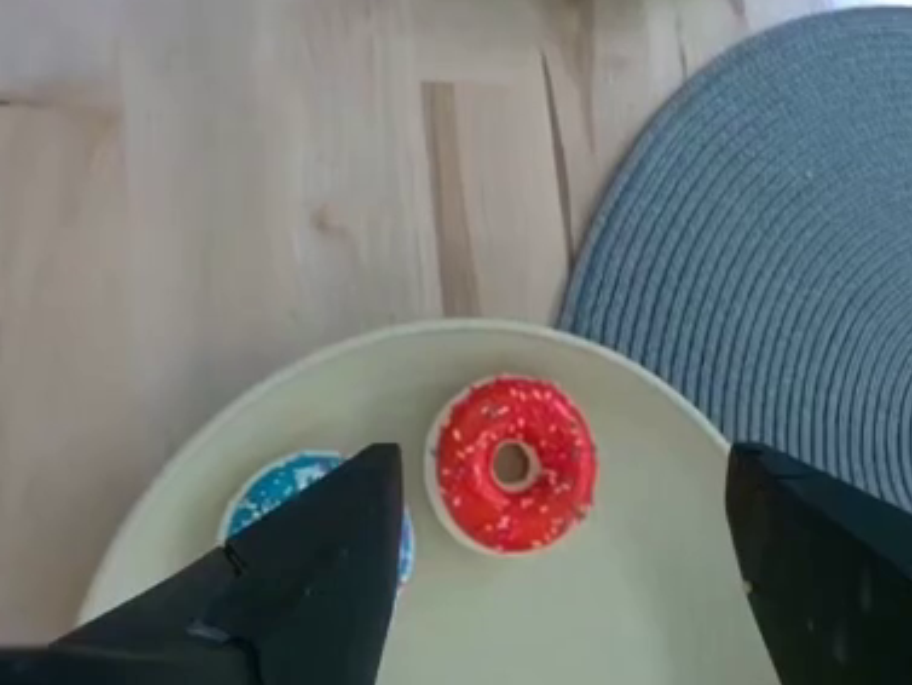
How far must the end effector travel sideways and vertically to aim directly at the pale-yellow plate @ (x=538, y=671), in inches? Roughly is fine. Write numbers in words.
Answer:
Left zero inches, down five inches
Can you confirm the jaws are lined up with the tiny red donut @ (x=514, y=463) to within 1.5 inches? Answer yes or no.
Answer:
No
Along the tool's pointing axis, how far past the tip is the pale-yellow plate @ (x=538, y=671), in inches? Roughly is fine. Write numbers in words.
Answer:
Four inches
